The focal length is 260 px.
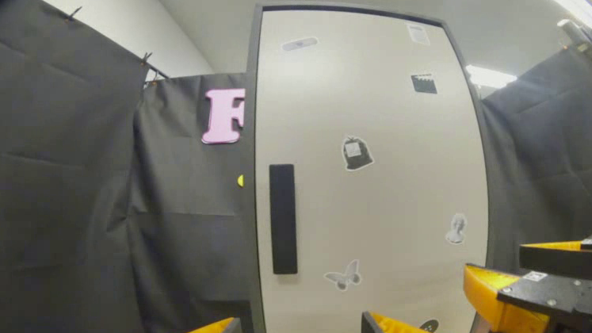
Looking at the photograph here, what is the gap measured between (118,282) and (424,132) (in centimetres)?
114.1

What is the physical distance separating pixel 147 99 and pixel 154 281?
98.8cm

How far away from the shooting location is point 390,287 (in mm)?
316

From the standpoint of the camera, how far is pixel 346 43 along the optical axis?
387mm

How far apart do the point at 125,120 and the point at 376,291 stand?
1.216 meters

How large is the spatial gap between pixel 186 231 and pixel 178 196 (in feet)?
0.553

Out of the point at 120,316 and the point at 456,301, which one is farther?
the point at 120,316

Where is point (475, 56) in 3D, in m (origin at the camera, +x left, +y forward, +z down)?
(-2.148, 2.235, -1.582)

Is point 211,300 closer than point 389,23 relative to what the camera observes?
No

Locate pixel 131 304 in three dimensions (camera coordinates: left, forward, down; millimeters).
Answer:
(694, 734, 627)

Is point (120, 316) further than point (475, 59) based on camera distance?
No

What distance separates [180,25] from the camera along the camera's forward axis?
6.489 ft

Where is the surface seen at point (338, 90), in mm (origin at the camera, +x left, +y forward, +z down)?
(-64, 367, -132)

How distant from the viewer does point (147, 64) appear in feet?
3.730

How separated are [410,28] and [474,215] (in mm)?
415

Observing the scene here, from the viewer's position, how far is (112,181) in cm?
86.0

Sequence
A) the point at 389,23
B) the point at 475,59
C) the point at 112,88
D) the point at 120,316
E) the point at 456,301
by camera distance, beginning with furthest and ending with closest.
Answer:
the point at 475,59, the point at 112,88, the point at 120,316, the point at 389,23, the point at 456,301

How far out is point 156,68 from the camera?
48.55 inches

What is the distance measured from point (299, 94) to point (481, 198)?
0.351 metres

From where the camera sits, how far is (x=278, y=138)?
13.88 inches

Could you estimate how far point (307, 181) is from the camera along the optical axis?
0.343 m

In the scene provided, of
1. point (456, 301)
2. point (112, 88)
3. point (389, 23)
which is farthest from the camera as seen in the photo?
point (112, 88)

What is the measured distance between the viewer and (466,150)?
350mm
